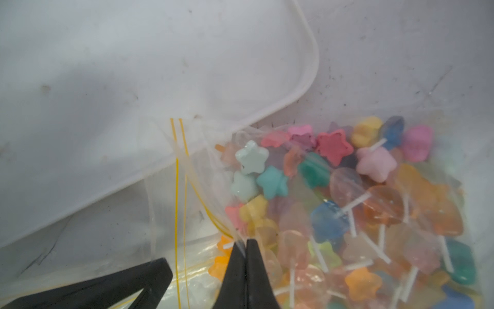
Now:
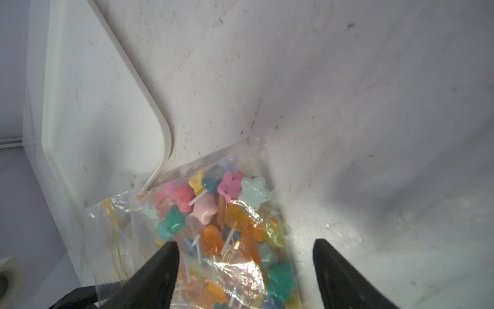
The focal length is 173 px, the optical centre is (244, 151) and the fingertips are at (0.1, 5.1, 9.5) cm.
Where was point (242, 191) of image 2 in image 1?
[432, 152]
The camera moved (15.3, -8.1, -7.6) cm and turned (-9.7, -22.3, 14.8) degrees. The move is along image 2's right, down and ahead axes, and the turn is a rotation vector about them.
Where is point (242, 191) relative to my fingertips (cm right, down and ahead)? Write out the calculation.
In image 1: (432, 152)
Lens distortion: small
Corrected for the turn = (432, 152) rotated by (9.7, 22.3, -14.8) degrees = (718, -7)
Disparity in x = 718 - 242 = 476 px
Pixels from centre = 718 - 244 = 474 px
Depth = (focal length * move right - pixels from centre * move ahead) / disparity = (173 * 15.3 - 474 * (-7.6)) / 476 = (2646.9 - (-3602.4)) / 476 = 6249.3 / 476 = 13.1 cm
Right of the camera ~ -0.1 cm
Down from the camera ~ 2.8 cm
Offset = (right, down, depth) - fingertips = (-0.1, 2.8, 13.1) - (0.1, 5.1, 9.5) = (-0.2, -2.3, 3.6) cm
If I closed now, would that point be between the fingertips? no
